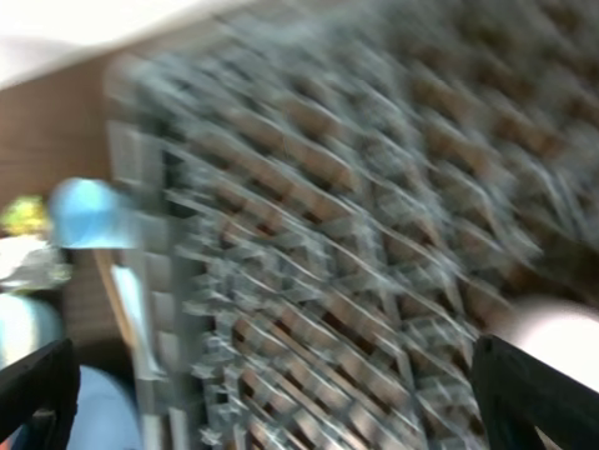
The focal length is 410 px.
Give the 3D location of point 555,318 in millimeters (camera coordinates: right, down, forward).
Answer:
(148, 54, 240)

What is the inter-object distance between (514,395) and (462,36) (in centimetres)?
38.9

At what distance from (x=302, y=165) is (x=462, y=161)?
156mm

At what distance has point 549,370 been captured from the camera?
0.08 meters

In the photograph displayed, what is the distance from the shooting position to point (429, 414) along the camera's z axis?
351mm

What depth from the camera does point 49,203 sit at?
22.05 inches

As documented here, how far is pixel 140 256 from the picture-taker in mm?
380

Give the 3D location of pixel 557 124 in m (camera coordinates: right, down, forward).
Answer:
(0.218, -0.085, 0.353)

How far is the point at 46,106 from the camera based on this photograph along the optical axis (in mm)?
596

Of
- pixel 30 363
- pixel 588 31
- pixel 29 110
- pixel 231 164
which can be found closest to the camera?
pixel 30 363

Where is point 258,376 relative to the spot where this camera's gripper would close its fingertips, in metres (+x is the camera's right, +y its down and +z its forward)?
(-0.037, 0.121, 0.319)

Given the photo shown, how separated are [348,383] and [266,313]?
0.346ft

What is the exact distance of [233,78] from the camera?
0.47m

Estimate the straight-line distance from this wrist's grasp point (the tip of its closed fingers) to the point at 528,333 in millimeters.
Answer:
206

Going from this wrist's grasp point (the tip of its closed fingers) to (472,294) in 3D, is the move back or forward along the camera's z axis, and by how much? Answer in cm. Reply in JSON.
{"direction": "forward", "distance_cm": 26.3}

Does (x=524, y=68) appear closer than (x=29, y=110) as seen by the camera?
Yes

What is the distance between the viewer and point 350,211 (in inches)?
15.87

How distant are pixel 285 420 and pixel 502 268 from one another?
24.7cm

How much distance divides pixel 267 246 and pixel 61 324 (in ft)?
1.02

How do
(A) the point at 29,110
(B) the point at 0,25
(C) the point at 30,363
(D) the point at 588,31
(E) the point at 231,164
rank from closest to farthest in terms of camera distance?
1. (C) the point at 30,363
2. (D) the point at 588,31
3. (E) the point at 231,164
4. (B) the point at 0,25
5. (A) the point at 29,110

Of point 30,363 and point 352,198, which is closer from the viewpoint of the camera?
point 30,363

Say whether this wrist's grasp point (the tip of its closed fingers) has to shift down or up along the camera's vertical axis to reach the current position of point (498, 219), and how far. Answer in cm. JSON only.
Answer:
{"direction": "up", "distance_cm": 3.9}

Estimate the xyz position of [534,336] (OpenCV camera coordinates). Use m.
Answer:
(0.136, 0.065, 0.241)

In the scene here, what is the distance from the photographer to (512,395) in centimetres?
8.2

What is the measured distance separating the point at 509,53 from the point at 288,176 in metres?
0.23

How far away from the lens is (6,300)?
0.51 m

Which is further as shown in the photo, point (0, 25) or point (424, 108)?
point (0, 25)
